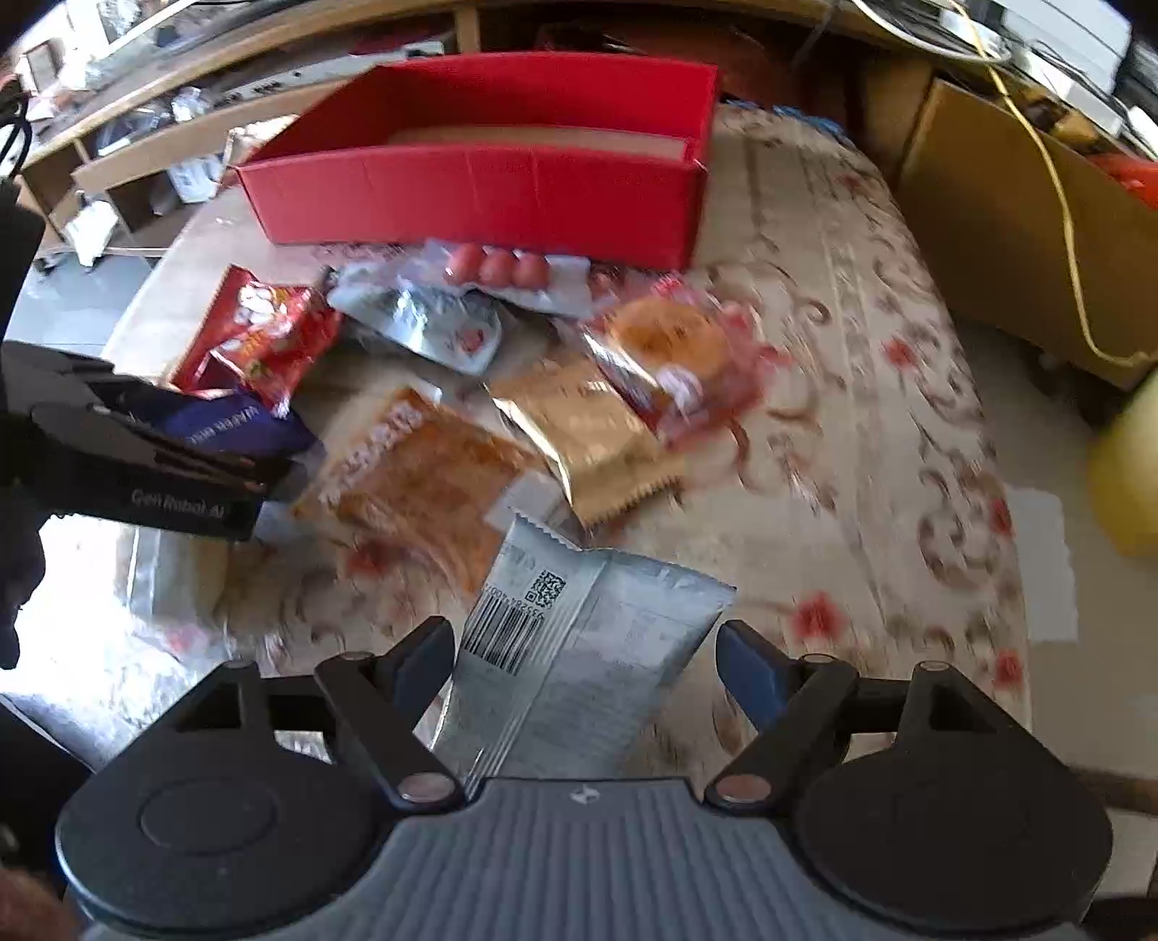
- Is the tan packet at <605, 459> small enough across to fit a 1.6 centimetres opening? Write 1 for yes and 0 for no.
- 0
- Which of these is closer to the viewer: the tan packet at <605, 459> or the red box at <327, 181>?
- The tan packet.
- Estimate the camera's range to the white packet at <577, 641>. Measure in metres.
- 0.125 metres.
